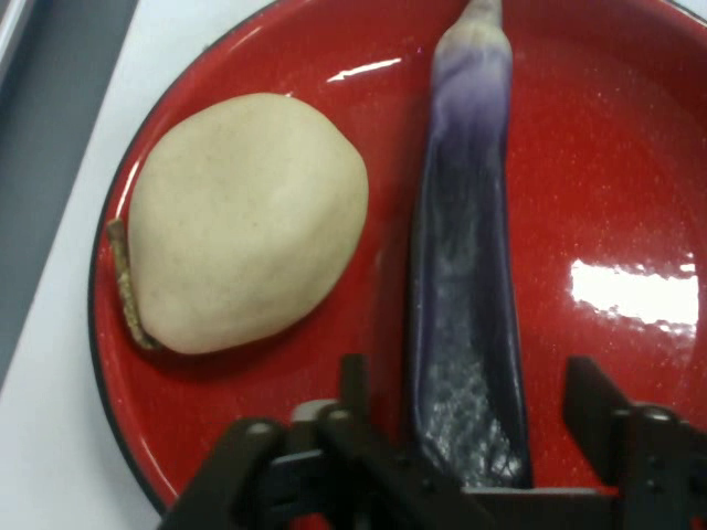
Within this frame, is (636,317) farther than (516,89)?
No

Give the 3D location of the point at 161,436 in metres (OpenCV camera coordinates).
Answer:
(-0.061, 0.055, 0.213)

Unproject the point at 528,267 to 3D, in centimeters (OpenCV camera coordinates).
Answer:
(6.4, 0.1, 24.6)

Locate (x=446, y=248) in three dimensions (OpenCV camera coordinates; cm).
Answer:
(3.0, -0.5, 21.6)

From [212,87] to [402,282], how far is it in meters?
0.10

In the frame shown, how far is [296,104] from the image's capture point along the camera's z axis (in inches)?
8.64

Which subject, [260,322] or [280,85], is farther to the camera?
[280,85]

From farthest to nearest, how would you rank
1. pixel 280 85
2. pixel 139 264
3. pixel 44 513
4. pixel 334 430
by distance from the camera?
1. pixel 280 85
2. pixel 44 513
3. pixel 139 264
4. pixel 334 430

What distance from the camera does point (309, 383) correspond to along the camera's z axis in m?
0.24

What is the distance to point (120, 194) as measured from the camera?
227 mm

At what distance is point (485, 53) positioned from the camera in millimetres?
233

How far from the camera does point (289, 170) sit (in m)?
0.20

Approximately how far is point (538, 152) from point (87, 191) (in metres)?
0.18

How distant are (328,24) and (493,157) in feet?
0.29

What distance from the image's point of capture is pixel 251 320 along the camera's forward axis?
0.689ft

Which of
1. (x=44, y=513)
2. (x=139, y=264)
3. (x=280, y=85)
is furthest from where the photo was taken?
(x=280, y=85)

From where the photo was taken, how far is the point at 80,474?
238 mm

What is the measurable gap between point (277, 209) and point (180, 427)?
0.08 meters

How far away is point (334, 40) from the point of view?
26.6cm

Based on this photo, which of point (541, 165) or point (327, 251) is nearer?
point (327, 251)

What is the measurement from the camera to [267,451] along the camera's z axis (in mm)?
119

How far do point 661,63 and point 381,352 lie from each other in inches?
5.79
